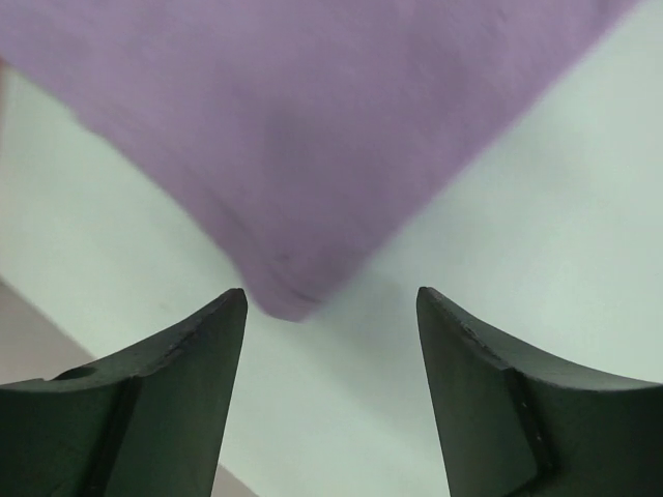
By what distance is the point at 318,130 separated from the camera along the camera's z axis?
0.172m

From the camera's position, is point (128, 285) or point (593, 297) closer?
point (593, 297)

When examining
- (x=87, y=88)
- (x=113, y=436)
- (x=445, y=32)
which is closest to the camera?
(x=113, y=436)

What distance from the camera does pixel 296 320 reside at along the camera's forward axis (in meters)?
0.220

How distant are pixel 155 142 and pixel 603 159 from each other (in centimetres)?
19.7

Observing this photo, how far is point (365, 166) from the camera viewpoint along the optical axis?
17.1 centimetres

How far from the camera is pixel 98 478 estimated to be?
62mm

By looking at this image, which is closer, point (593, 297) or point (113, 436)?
point (113, 436)

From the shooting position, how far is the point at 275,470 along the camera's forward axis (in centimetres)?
29.0

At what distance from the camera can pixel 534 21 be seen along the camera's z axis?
13.0 centimetres

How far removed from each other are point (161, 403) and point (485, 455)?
0.221 ft

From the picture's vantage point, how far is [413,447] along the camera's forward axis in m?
0.229

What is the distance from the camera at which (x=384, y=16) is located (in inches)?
5.74

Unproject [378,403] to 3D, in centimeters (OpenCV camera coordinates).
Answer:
(2.4, 8.9, 22.5)

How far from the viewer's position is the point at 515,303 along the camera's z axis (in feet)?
0.563

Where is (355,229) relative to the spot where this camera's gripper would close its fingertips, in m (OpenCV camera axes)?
(0.011, -0.025, 0.035)

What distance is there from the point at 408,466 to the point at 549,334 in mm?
124

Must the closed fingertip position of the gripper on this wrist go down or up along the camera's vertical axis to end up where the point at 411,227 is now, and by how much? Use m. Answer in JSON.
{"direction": "up", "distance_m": 0.025}

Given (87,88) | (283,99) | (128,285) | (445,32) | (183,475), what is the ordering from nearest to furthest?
(183,475), (445,32), (283,99), (87,88), (128,285)

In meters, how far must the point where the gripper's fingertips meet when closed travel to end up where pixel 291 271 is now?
0.062

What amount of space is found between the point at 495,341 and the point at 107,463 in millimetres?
80

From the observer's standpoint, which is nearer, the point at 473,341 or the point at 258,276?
the point at 473,341

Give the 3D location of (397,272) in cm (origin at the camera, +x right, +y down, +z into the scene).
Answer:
(2.8, 1.3, 18.6)

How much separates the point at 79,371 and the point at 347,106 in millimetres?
130

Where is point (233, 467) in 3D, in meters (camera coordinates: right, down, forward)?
(-0.080, 0.174, 0.308)

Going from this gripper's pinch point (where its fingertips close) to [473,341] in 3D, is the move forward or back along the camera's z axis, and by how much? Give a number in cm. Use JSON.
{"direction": "back", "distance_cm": 5.7}
